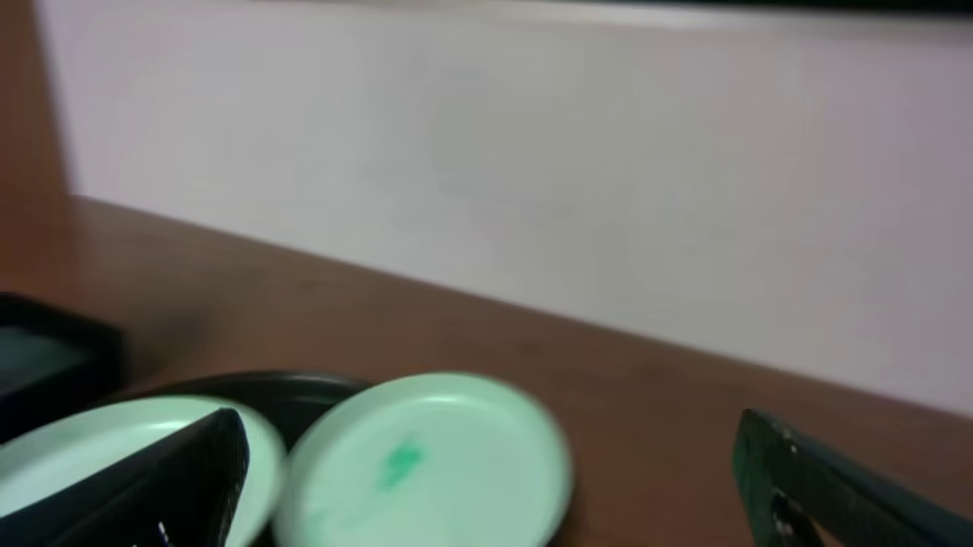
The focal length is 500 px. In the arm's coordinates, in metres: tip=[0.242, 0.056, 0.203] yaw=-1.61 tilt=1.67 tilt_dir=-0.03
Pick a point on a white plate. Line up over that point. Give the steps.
White plate: at (66, 450)
Going straight down, the gripper lands: below the picture
Error right in the picture ≈ -0.273 m
Error up in the picture ≈ 0.196 m
Picture right, in the arm's axes = (cos(yaw), sin(yaw)) = (cos(-1.61), sin(-1.61)) = (-0.039, -0.999)
Picture up, in the arm's axes = (-sin(yaw), cos(yaw)) = (0.999, -0.039)
Move = error right × picture right + error up × picture up = -0.273 × (-0.039, -0.999) + 0.196 × (0.999, -0.039) = (0.206, 0.265) m
New position = tip + move = (0.242, 0.056) + (0.206, 0.265) = (0.448, 0.321) m
Length of the move = √(0.206² + 0.265²) = 0.336 m
Already lined up (within 0.02 m)? 0.336 ≥ 0.02, so no
